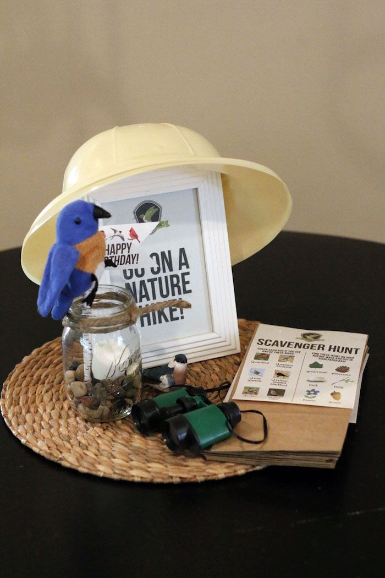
[request] real length of the green binoculars?
Options: 6.3 centimetres | 10.1 centimetres | 16.3 centimetres
[reply] 10.1 centimetres
[request] How long is the glass mason jar, as best you can tell?
Options: 2.3 centimetres | 4.1 centimetres | 13.4 centimetres | 7.4 centimetres
[reply] 13.4 centimetres
[request] Give the depth of the green binoculars relative to the camera.
Options: 97.9 centimetres | 195.6 centimetres
[reply] 97.9 centimetres
[request] Range to the cream pith helmet?
Options: 107.8 centimetres | 63.6 centimetres
[reply] 107.8 centimetres
[request] The small bird figurine at (73,259) — how long is it?
Options: 11.5 centimetres | 5.7 centimetres | 23.2 centimetres
[reply] 11.5 centimetres
[request] Would you mind estimating how wide the glass mason jar is?
Options: 22.3 centimetres | 13.1 centimetres | 7.7 centimetres
[reply] 7.7 centimetres
[request] How far into the scene is the glass mason jar, counting from the camera?
Options: 59.6 centimetres | 102.4 centimetres
[reply] 102.4 centimetres
